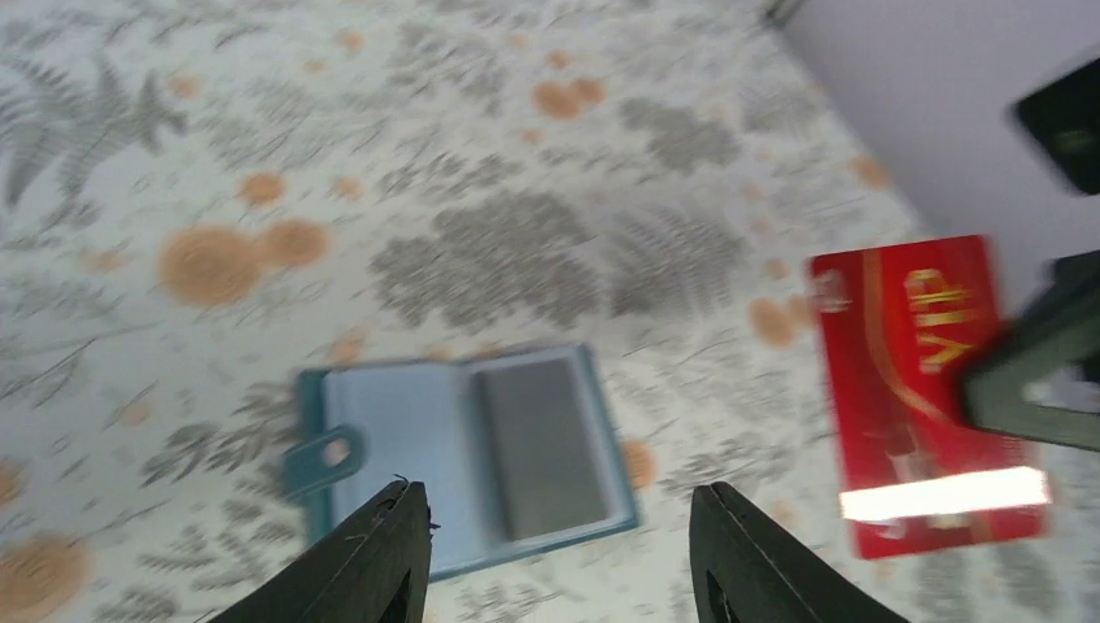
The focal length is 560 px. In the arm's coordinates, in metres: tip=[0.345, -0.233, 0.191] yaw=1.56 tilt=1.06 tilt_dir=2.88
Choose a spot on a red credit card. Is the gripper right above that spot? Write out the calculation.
Red credit card: at (944, 480)
Where the gripper would land: (394, 604)
Gap right in the image ≈ 0.120 m
Gap up in the image ≈ 0.021 m
Image right, in the arm's axes = (cos(yaw), sin(yaw)) = (cos(1.56), sin(1.56)) = (0.011, 1.000)
Image up, in the arm's axes = (-sin(yaw), cos(yaw)) = (-1.000, 0.011)
Move = gap right · image right + gap up · image up = 0.120 · (0.011, 1.000) + 0.021 · (-1.000, 0.011) = (-0.020, 0.120) m
Goal = tip + move = (0.345, -0.233) + (-0.020, 0.120) = (0.325, -0.113) m
Length of the move = √((-0.020)² + 0.120²) = 0.122 m
Lined up (within 0.02 m)? 0.122 ≥ 0.02, so no
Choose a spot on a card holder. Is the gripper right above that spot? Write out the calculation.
Card holder: at (487, 427)
Where the gripper would land: (394, 604)
Gap right in the image ≈ 0.031 m
Gap up in the image ≈ 0.078 m
Image right, in the arm's axes = (cos(yaw), sin(yaw)) = (cos(1.56), sin(1.56)) = (0.011, 1.000)
Image up, in the arm's axes = (-sin(yaw), cos(yaw)) = (-1.000, 0.011)
Move = gap right · image right + gap up · image up = 0.031 · (0.011, 1.000) + 0.078 · (-1.000, 0.011) = (-0.078, 0.032) m
Goal = tip + move = (0.345, -0.233) + (-0.078, 0.032) = (0.267, -0.201) m
Length of the move = √((-0.078)² + 0.032²) = 0.084 m
Lined up (within 0.02 m)? 0.084 ≥ 0.02, so no
